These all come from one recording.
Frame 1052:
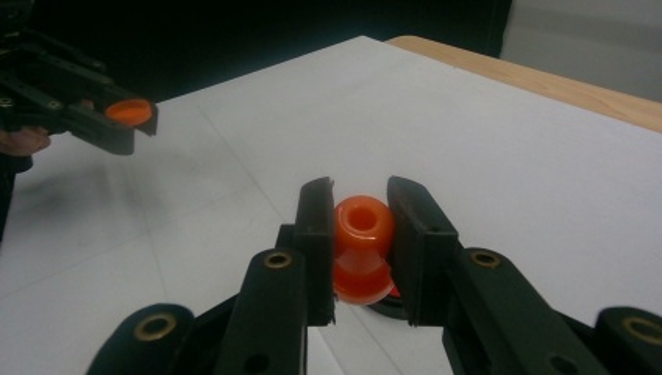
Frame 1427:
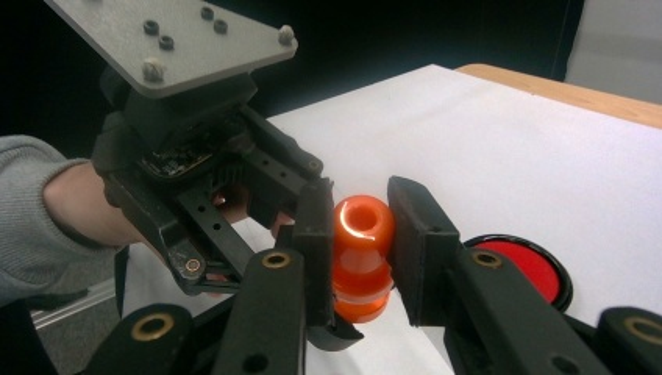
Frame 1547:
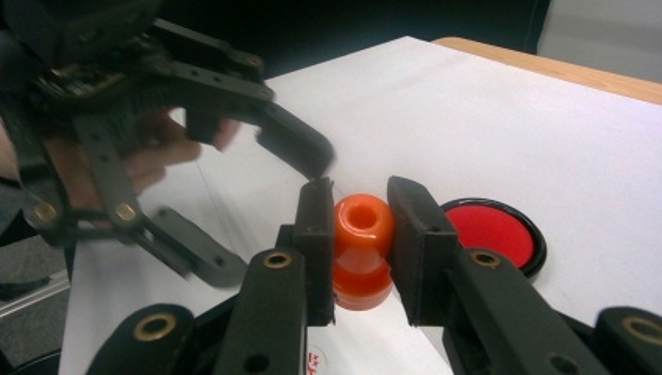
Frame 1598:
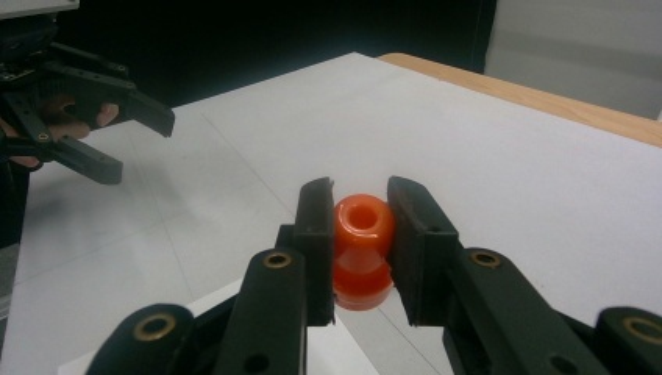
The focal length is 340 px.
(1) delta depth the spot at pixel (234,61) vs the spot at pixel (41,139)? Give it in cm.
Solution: 39
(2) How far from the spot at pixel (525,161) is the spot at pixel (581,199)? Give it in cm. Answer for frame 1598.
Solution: 6
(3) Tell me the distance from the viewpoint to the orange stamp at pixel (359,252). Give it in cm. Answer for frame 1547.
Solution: 9
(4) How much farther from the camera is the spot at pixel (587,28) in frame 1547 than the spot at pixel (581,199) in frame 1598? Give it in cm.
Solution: 110
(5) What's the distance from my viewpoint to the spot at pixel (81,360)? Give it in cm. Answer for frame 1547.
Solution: 19
